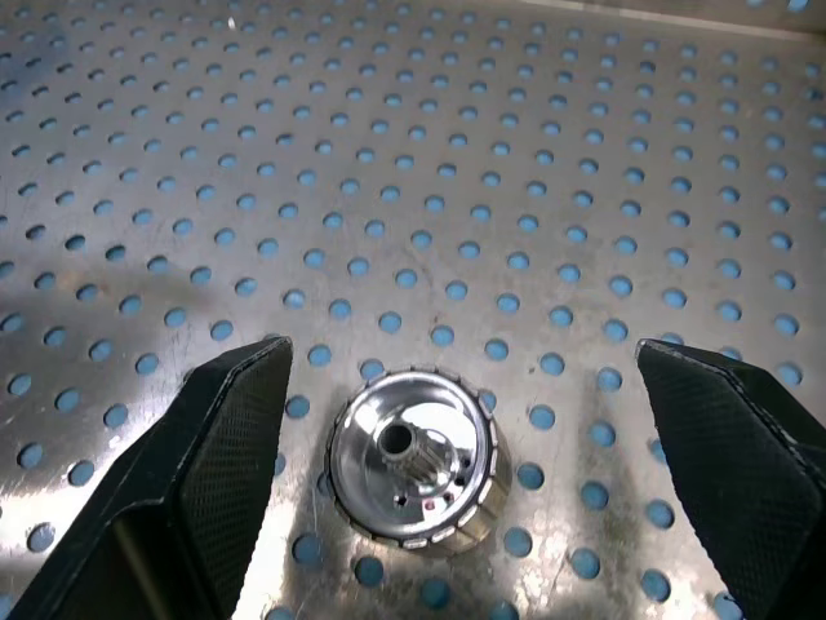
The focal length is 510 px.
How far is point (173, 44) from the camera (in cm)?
21.7
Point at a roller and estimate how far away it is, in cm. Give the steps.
Pixel: (413, 457)
Endpoints: (399, 546), (440, 374)
Size in pixels = sqrt((440 - 399)^2 + (546 - 374)^2) = 177 px
Physical size: about 3.5 cm
Depth = focal length * physical size / size in pixels = 510 * 3.5 / 177 = 10.1 cm
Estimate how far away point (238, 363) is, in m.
0.082
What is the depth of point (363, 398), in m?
0.111
